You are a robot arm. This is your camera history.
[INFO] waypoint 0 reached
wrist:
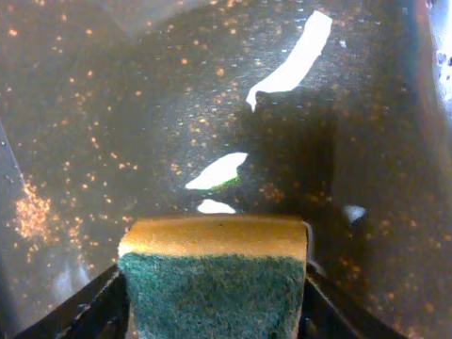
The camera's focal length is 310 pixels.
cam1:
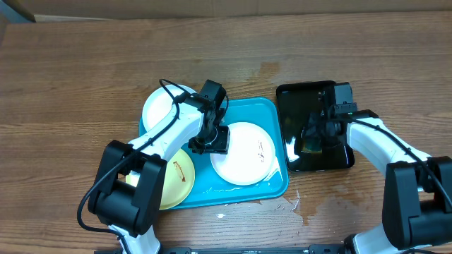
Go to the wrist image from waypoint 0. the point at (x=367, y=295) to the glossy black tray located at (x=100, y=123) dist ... 105 millimeters.
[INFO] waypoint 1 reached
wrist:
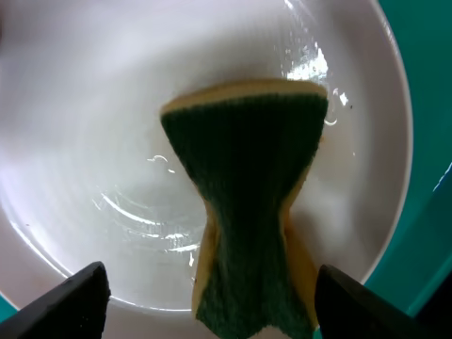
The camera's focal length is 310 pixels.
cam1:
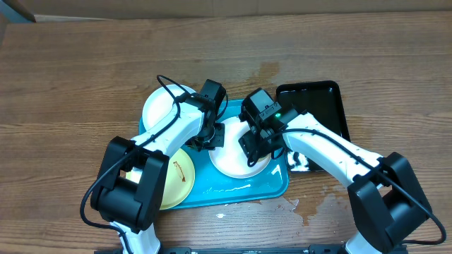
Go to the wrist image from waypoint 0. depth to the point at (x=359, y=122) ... 93 millimeters.
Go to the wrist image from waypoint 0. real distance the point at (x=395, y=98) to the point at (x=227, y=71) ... 50 millimeters.
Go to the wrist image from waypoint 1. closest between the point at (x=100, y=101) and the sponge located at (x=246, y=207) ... The sponge located at (x=246, y=207).
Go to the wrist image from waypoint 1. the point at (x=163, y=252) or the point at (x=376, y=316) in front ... The point at (x=376, y=316).
